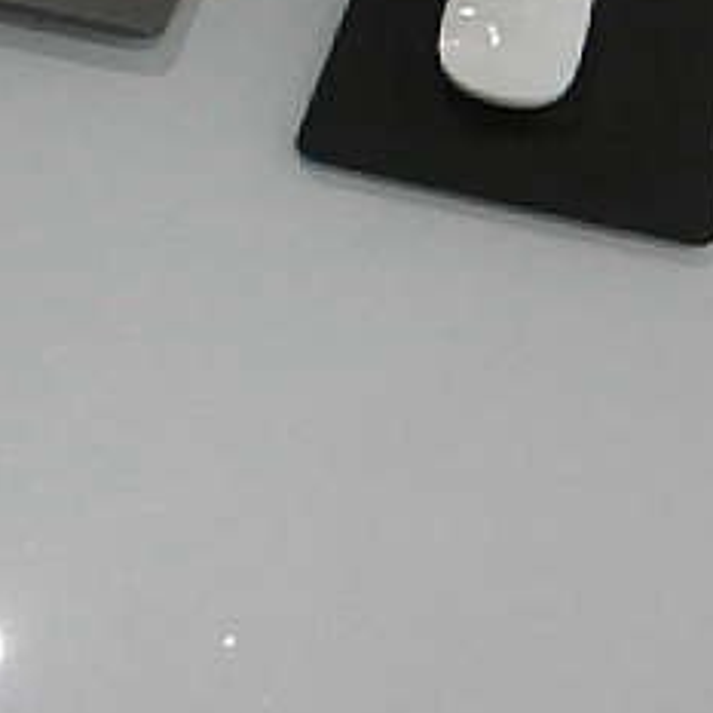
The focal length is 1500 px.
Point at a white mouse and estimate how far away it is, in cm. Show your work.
Position in the image: (521, 1)
Opposite edges: (444, 8), (583, 43)
Apparent span = sqrt((583 - 444)**2 + (43 - 8)**2) = 143 px
Physical span ~ 5.8 cm
Depth = focal length * physical span / apparent span = 1500 * 5.8 / 143 = 60.8 cm
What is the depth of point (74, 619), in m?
0.423
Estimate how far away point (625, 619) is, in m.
0.453
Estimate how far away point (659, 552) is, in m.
0.471
